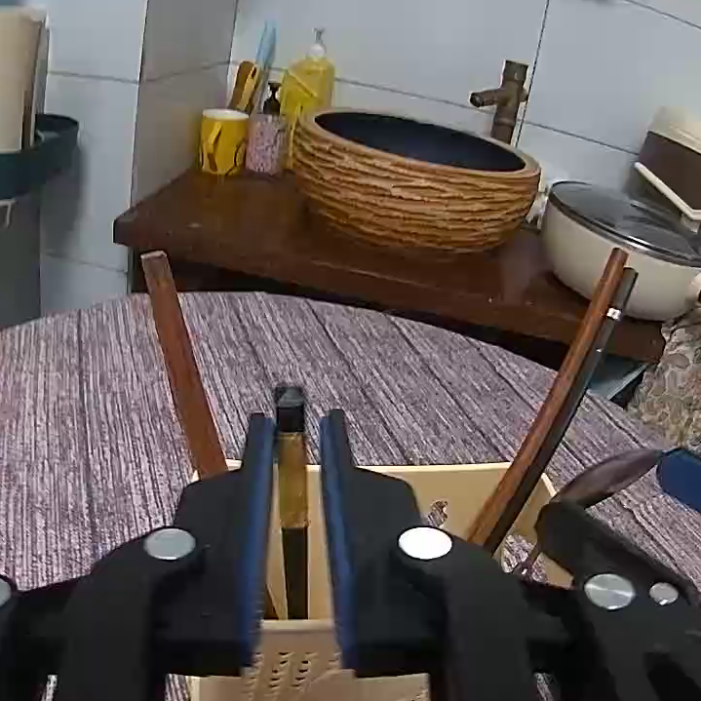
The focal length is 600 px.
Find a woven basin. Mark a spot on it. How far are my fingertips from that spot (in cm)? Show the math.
Where the fingertips would meet: at (296, 433), depth ≈ 13.1 cm
Woven basin: at (390, 179), depth ≈ 74.6 cm
Ahead = object depth − fingertip depth = 74.6 − 13.1 = 61.5 cm
Right of the fingertips ≈ 11.8 cm
Down from the fingertips ≈ -15.8 cm
Distance = √(ahead² + right² + down²) = √(61.5² + 11.8² + (-15.8)²) = 64.6 cm
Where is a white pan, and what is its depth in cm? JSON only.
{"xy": [672, 258], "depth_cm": 66.9}
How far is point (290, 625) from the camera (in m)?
0.153
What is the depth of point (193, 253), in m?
0.796
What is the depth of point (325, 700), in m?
0.187
